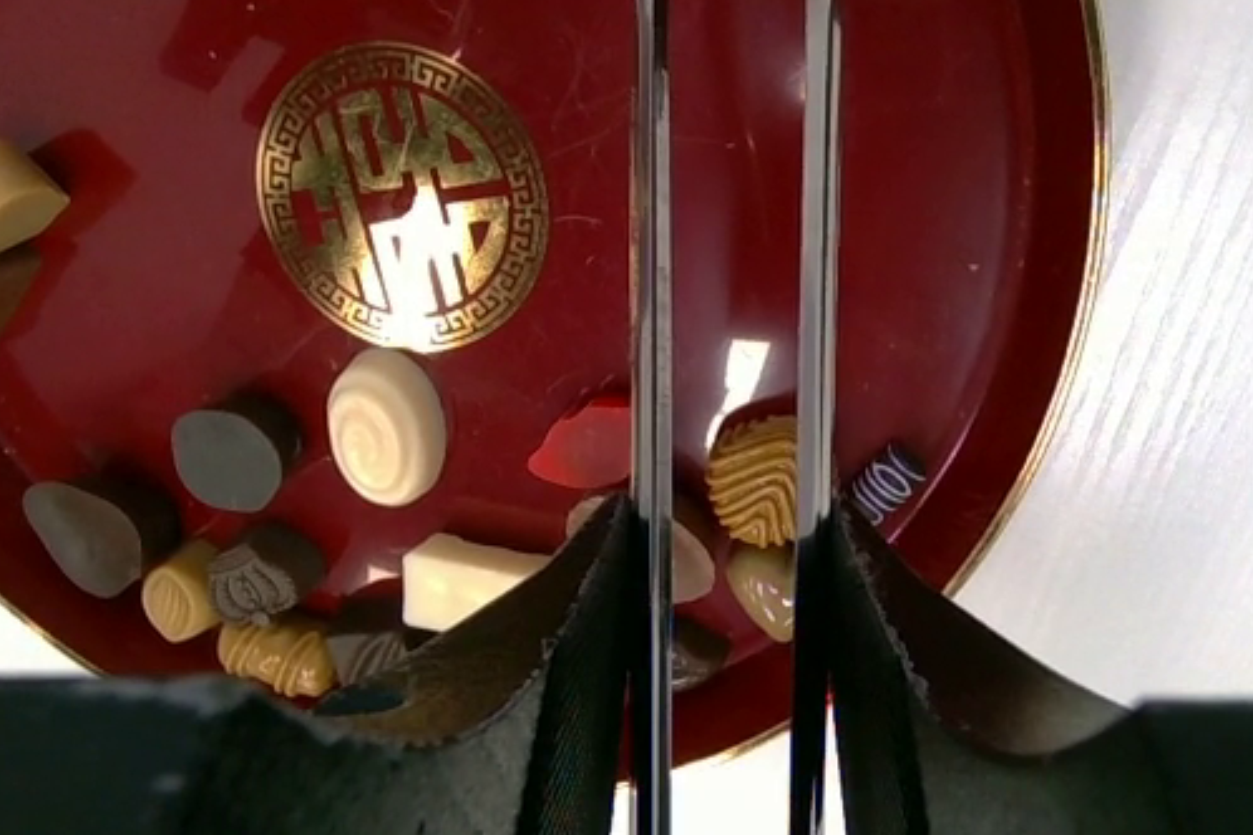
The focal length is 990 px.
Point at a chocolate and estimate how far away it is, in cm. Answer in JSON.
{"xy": [237, 446], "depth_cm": 23.4}
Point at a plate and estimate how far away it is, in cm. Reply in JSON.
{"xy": [172, 91], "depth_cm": 22.1}
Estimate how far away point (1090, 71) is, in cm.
17.4
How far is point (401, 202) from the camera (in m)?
0.223
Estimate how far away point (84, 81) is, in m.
0.223
